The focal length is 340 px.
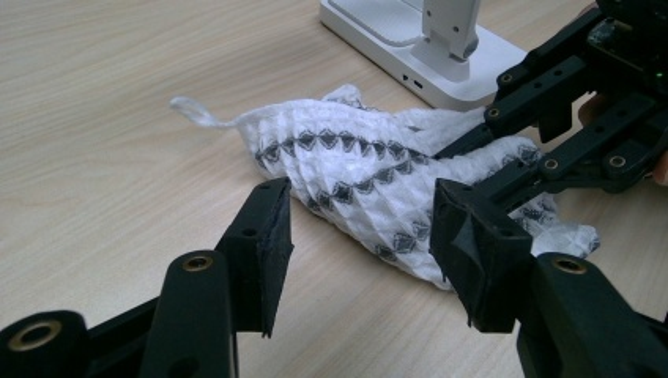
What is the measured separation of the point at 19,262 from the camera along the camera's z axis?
0.476ft

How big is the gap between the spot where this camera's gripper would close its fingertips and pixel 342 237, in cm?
6.0

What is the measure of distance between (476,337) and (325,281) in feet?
0.229

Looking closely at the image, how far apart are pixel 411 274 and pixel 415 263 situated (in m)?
0.012

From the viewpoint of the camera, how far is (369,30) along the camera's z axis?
0.269 m

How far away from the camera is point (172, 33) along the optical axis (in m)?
0.271

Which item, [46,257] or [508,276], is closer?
[508,276]

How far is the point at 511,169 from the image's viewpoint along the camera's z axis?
15.7cm

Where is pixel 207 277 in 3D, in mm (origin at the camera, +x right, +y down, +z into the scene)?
(-24, 17, 64)

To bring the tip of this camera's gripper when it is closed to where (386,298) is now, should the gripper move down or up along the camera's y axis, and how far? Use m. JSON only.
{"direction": "down", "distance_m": 0.042}

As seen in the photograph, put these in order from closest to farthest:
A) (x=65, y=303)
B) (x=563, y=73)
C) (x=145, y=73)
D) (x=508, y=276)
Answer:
(x=508, y=276) < (x=65, y=303) < (x=563, y=73) < (x=145, y=73)

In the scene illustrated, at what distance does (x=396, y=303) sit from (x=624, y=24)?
0.160 meters

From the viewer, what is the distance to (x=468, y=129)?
19.5 centimetres

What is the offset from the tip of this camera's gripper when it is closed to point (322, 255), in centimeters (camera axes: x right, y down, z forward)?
(-1.5, 2.4, 4.9)

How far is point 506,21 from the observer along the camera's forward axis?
358 millimetres

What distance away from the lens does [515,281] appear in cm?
7.1

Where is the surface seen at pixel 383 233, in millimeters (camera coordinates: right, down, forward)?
(22, 20, 152)

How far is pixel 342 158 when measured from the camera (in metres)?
0.170

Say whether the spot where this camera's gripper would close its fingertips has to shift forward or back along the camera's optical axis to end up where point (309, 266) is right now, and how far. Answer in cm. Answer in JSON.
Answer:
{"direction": "forward", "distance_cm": 4.5}

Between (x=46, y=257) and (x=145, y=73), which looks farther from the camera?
(x=145, y=73)

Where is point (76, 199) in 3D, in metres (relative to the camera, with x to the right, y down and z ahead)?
(-0.127, 0.005, 0.167)

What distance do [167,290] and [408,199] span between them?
0.115 meters

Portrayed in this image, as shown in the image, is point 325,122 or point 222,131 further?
point 222,131

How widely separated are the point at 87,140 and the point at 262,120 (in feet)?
0.337

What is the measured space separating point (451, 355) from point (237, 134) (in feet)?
0.533

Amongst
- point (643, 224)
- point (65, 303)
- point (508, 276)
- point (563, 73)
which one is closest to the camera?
point (508, 276)

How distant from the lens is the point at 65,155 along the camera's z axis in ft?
0.602
